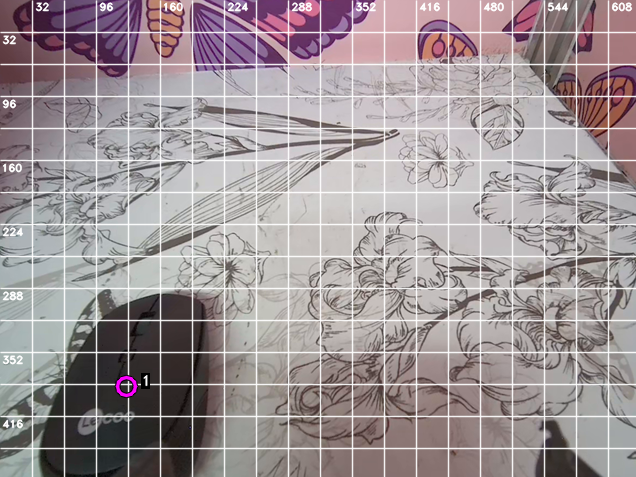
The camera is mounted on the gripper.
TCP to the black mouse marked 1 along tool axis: 51 mm
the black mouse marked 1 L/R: Left
